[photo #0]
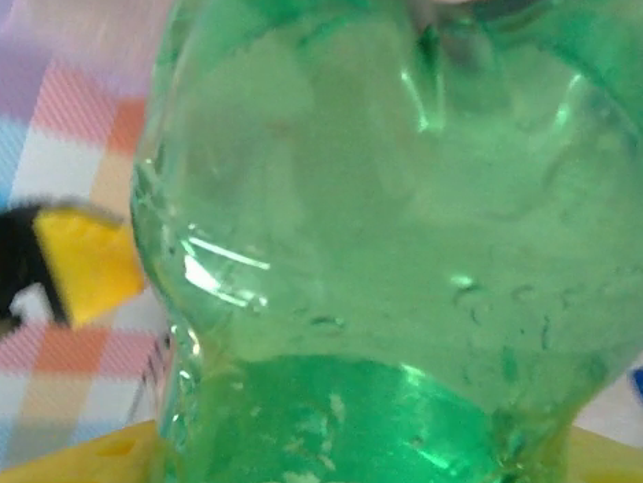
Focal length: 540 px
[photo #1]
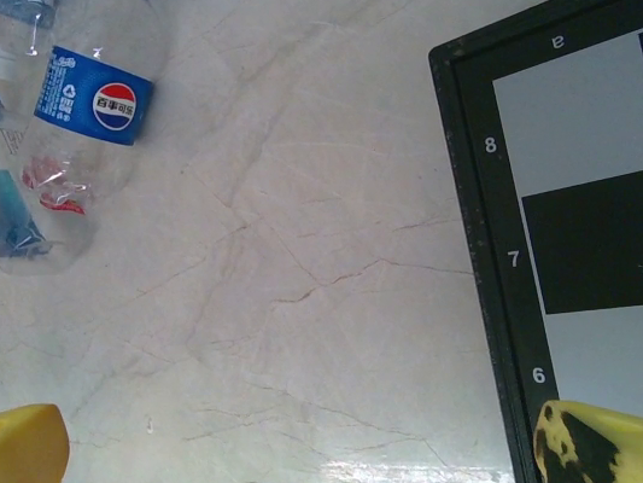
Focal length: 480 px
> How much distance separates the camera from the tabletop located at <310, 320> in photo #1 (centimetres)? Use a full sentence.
The distance from the camera to the tabletop located at <310, 320> in photo #1 comes out to 25.0 cm.
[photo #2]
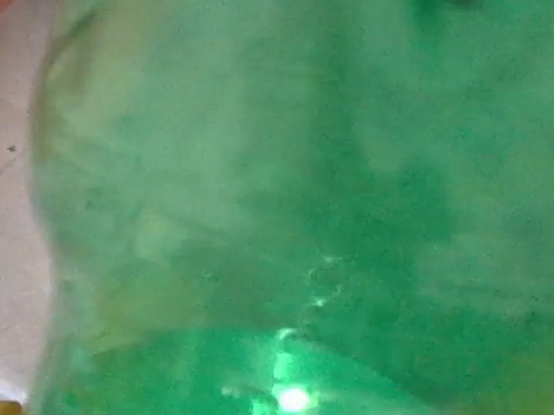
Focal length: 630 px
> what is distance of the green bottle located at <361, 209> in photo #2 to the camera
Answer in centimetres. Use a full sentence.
The green bottle located at <361, 209> in photo #2 is at a depth of 7.0 cm.
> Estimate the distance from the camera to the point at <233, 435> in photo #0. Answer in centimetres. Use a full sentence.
The distance from the camera to the point at <233, 435> in photo #0 is 6.3 cm.
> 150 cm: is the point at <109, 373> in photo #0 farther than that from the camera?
No
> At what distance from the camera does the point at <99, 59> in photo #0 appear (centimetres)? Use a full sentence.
The camera is separated from the point at <99, 59> in photo #0 by 33.8 cm.
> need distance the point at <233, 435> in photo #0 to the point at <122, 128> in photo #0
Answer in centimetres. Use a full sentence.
The actual distance between the point at <233, 435> in photo #0 and the point at <122, 128> in photo #0 is close to 68.5 cm.
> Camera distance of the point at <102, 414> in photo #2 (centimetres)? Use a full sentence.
The picture puts the point at <102, 414> in photo #2 at a depth of 6.2 cm.
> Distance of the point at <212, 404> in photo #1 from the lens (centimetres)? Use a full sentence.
The camera is separated from the point at <212, 404> in photo #1 by 28.5 cm.
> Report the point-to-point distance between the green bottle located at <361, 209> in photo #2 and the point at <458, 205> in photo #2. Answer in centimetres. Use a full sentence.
distance from the green bottle located at <361, 209> in photo #2 to the point at <458, 205> in photo #2 is roughly 1.2 cm
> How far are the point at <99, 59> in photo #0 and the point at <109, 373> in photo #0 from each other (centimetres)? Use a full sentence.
The vector from the point at <99, 59> in photo #0 to the point at <109, 373> in photo #0 has a length of 61.4 cm.
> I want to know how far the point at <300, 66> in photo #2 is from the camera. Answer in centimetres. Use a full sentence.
The estimated depth of the point at <300, 66> in photo #2 from the camera is 7.5 cm.
